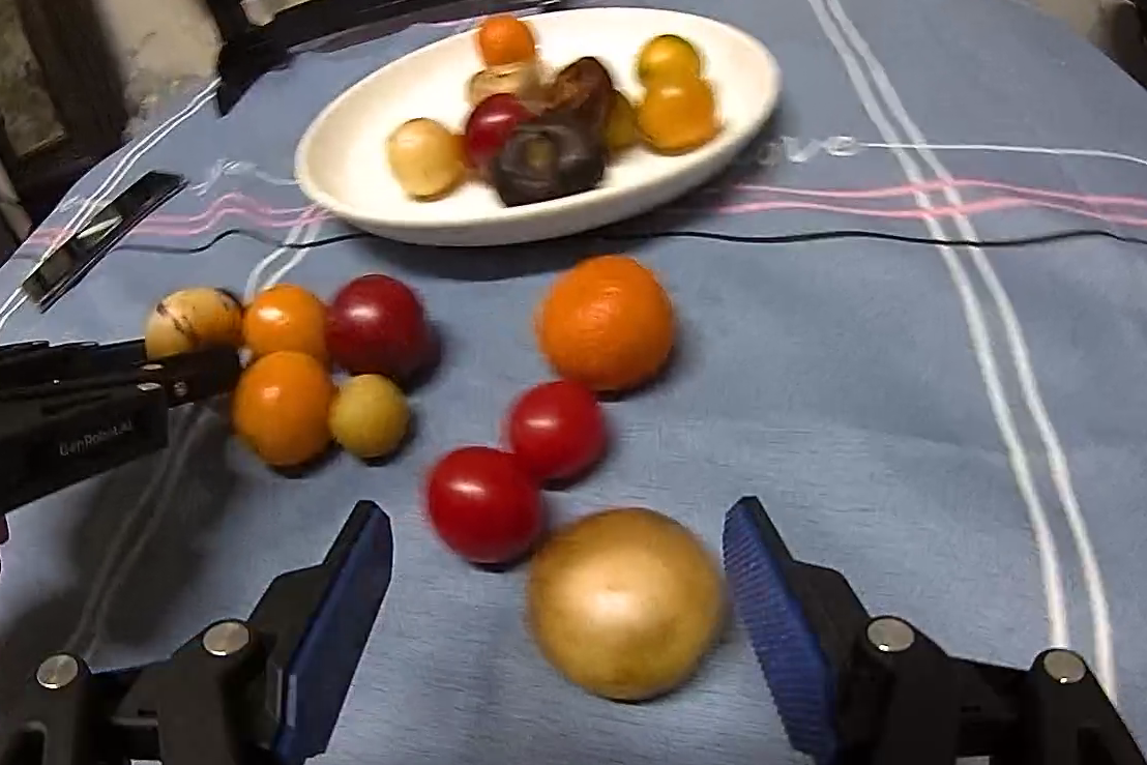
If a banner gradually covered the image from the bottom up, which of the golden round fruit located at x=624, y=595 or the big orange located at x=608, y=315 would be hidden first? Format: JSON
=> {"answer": "the golden round fruit"}
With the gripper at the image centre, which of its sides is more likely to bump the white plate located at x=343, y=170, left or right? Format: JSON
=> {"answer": "left"}
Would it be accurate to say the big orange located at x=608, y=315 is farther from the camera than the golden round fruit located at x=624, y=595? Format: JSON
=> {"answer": "yes"}
